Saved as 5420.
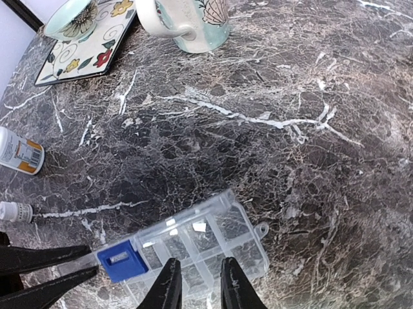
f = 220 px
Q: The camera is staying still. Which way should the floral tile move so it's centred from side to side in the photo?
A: right
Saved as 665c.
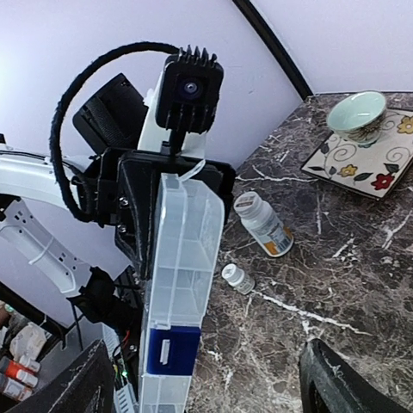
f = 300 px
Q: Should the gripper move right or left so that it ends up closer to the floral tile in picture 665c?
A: right
